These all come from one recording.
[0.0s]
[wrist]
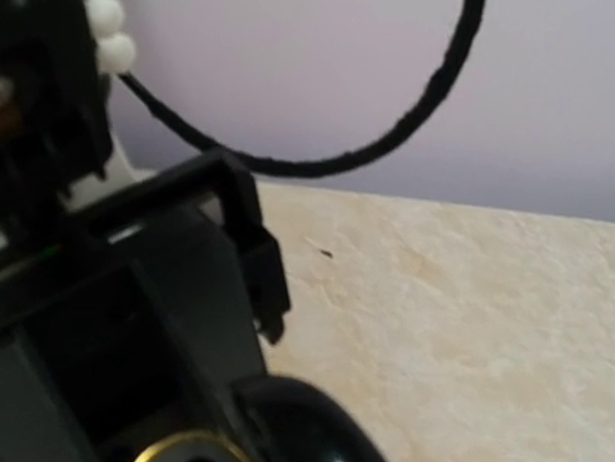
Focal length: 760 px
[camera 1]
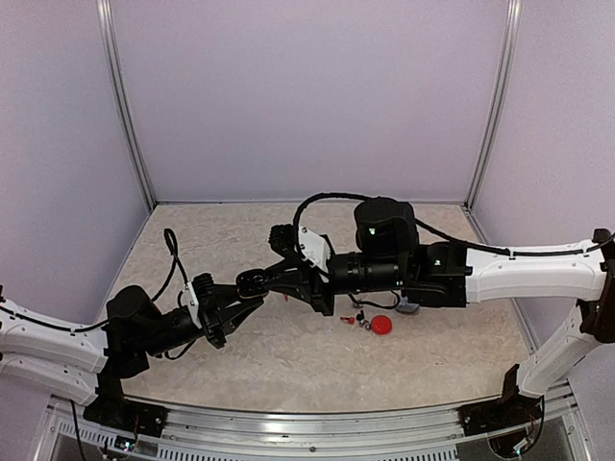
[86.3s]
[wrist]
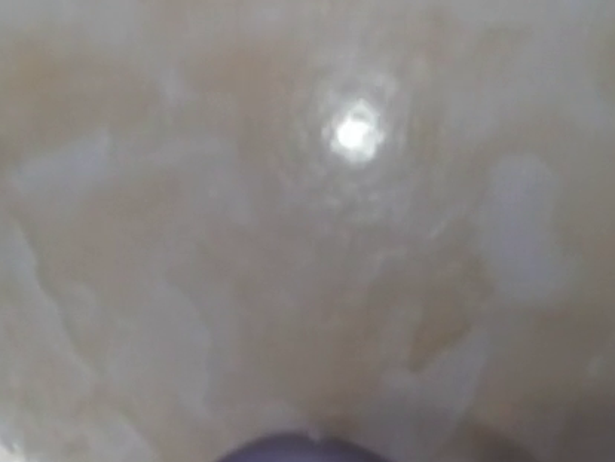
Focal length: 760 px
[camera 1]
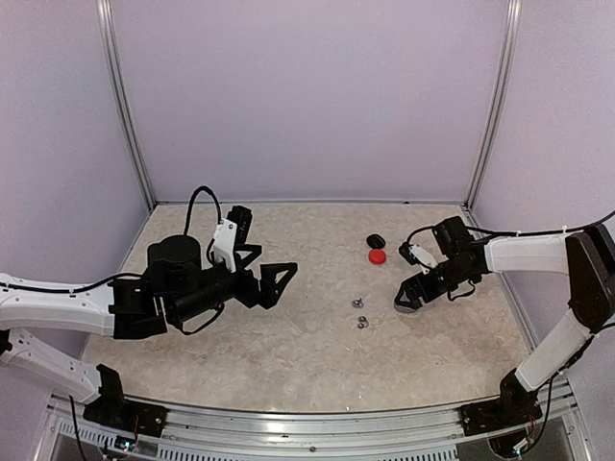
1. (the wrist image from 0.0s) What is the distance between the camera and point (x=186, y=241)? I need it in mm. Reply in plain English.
159 mm or so.
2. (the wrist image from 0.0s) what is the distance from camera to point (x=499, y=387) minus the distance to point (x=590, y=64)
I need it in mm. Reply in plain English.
Just about -153 mm.
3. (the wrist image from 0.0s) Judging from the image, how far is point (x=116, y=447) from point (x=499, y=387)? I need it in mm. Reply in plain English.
It comes to 392 mm.
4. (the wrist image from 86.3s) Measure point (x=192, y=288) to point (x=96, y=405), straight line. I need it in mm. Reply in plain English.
It comes to 30 mm.
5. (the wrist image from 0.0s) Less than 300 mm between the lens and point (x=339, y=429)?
Yep
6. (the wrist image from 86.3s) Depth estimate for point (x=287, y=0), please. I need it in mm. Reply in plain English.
Approximately 141 mm.
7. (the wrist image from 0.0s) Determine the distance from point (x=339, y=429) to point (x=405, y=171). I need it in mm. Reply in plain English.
The distance is about 633 mm.
